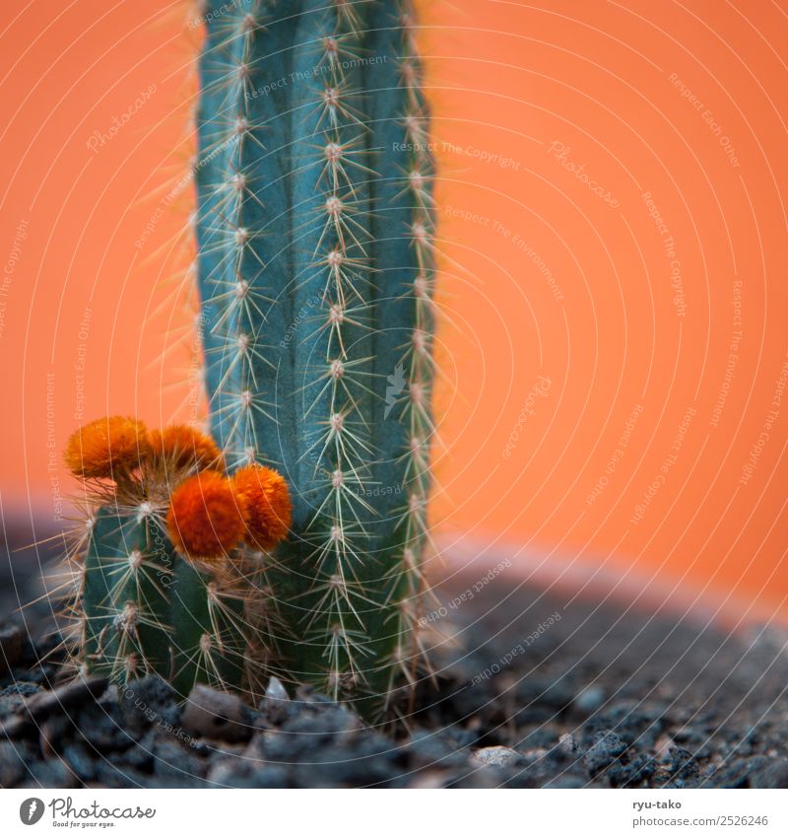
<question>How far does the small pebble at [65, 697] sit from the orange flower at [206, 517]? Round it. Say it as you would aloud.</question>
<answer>five centimetres</answer>
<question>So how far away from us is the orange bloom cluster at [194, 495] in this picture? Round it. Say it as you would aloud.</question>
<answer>twenty-three centimetres</answer>
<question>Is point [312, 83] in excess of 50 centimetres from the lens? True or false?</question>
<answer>false</answer>
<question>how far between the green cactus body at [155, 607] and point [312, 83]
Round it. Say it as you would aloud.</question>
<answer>ten centimetres</answer>
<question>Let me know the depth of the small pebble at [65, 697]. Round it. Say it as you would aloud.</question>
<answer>twenty-five centimetres</answer>
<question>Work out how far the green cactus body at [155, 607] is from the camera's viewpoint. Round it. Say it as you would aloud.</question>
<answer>twenty-four centimetres</answer>
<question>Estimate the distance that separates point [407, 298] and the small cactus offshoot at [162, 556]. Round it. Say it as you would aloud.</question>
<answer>seven centimetres</answer>
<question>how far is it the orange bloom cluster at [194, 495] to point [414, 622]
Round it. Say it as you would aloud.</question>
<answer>six centimetres</answer>
